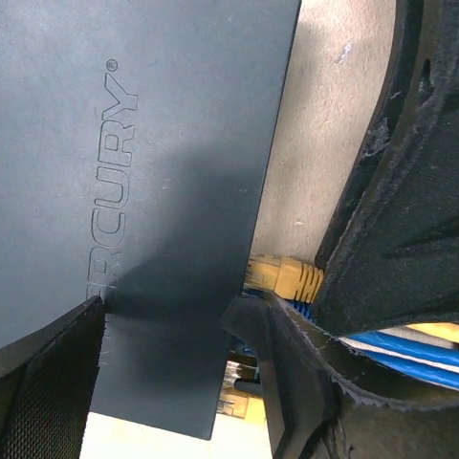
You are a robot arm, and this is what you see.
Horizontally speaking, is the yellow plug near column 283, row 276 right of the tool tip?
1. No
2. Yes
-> 2
